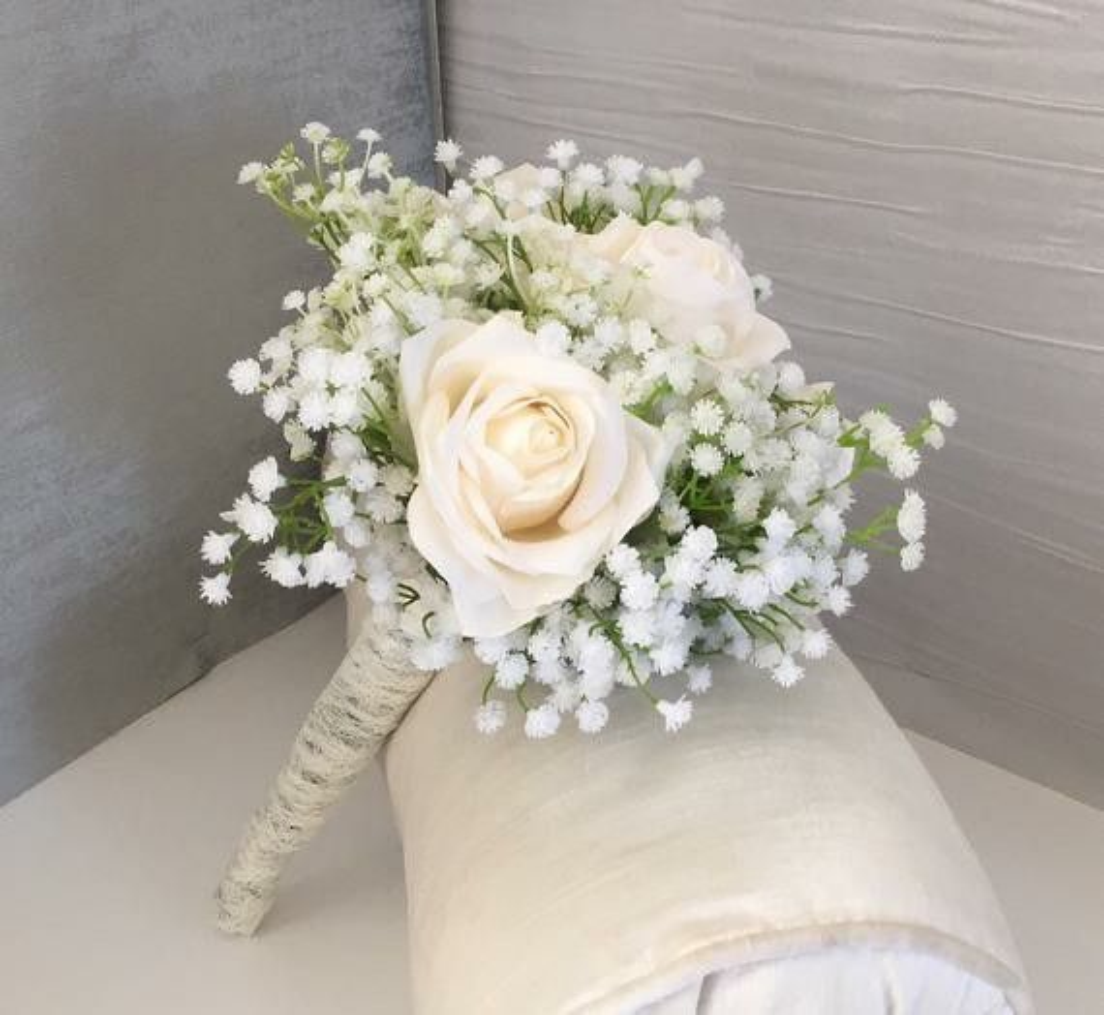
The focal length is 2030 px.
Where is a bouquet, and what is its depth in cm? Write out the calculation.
Location: (551, 438)
Edge pixels: (243, 183), (847, 595)
Size in pixels = sqrt((847 - 243)^2 + (595 - 183)^2) = 731 px
Actual size: about 21.3 cm
Depth = focal length * actual size / size in pixels = 2030 * 21.3 / 731 = 59.2 cm
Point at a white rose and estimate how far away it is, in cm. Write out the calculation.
Location: (520, 469)
Edge pixels: (485, 326), (551, 605)
Size in pixels = sqrt((551 - 485)^2 + (605 - 326)^2) = 287 px
Actual size: about 7.8 cm
Depth = focal length * actual size / size in pixels = 2030 * 7.8 / 287 = 55.2 cm
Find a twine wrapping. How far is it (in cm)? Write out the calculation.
Location: (320, 771)
Edge pixels: (219, 926), (398, 644)
Size in pixels = sqrt((398 - 219)^2 + (926 - 644)^2) = 334 px
Actual size: about 11.4 cm
Depth = focal length * actual size / size in pixels = 2030 * 11.4 / 334 = 69.3 cm
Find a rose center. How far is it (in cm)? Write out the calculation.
Location: (533, 463)
Edge pixels: (527, 527), (537, 398)
Size in pixels = sqrt((537 - 527)^2 + (527 - 398)^2) = 129 px
Actual size: about 3.6 cm
Depth = focal length * actual size / size in pixels = 2030 * 3.6 / 129 = 56.7 cm
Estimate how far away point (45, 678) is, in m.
0.807
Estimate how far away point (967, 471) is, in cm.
79.1
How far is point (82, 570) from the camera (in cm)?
80.0
